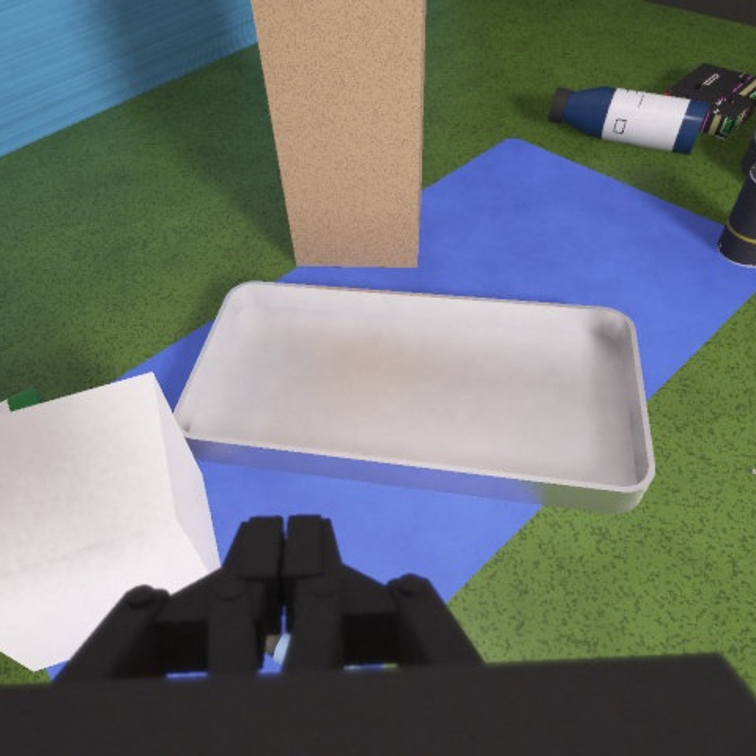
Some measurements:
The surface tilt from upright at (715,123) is 1 deg.
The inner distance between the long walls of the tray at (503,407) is 131 millimetres.
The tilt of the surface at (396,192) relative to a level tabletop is 90 deg.
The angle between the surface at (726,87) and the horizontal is 0 deg.
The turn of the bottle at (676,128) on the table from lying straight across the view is 27 deg.
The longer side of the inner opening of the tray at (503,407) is 265 millimetres.
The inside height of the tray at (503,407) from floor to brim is 21 millimetres.
